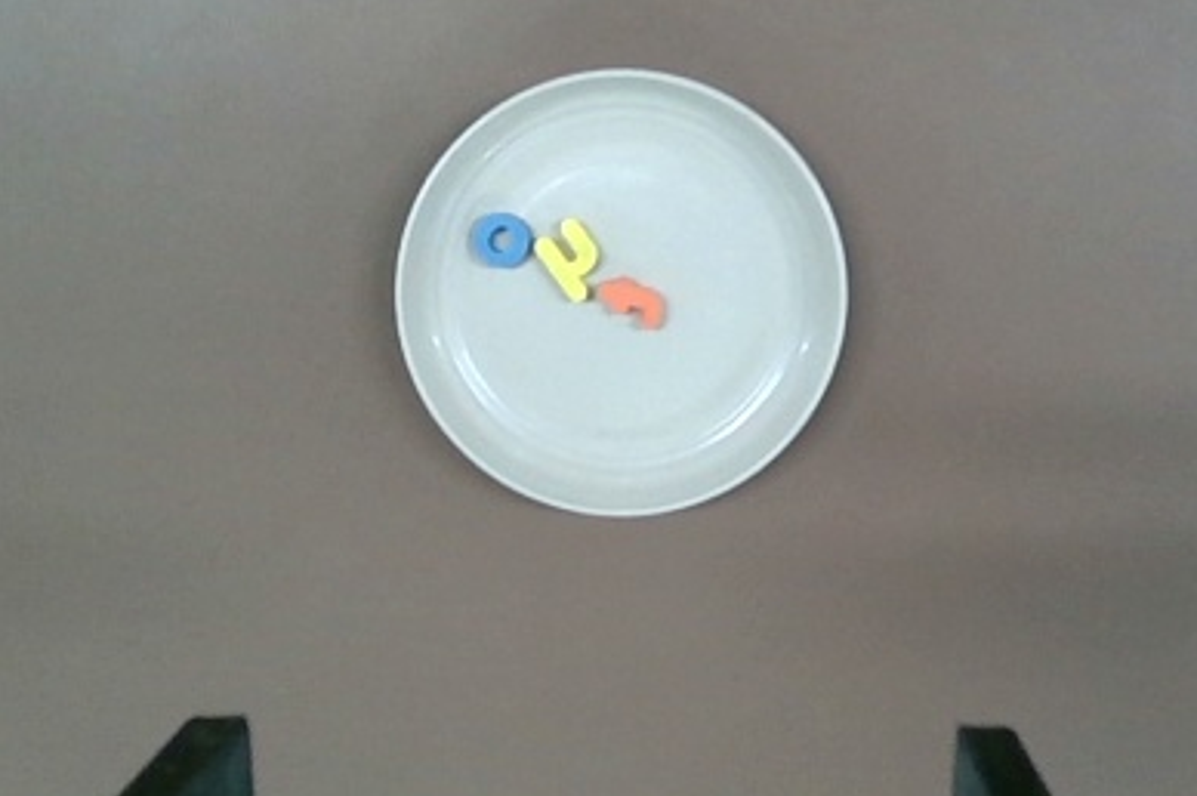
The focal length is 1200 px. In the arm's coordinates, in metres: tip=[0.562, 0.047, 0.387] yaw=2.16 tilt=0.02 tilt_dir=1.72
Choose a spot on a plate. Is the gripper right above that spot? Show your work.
Plate: at (600, 411)
Going straight down, the gripper lands at: (645, 341)
Gap right in the picture ≈ -0.022 m
Gap up in the picture ≈ -0.032 m
Picture right, in the arm's axes = (cos(yaw), sin(yaw)) = (cos(2.16), sin(2.16)) = (-0.556, 0.831)
Picture up, in the arm's axes = (-sin(yaw), cos(yaw)) = (-0.831, -0.556)
Move = gap right × picture right + gap up × picture up = -0.022 × (-0.556, 0.831) + (-0.032) × (-0.831, -0.556) = (0.039, 0.000) m
Target = tip + move = (0.562, 0.047) + (0.039, 0.000) = (0.601, 0.047) m
Distance to move = √(0.039² + 0.000²) = 0.039 m
Lined up (within 0.02 m)? 0.039 ≥ 0.02, so no
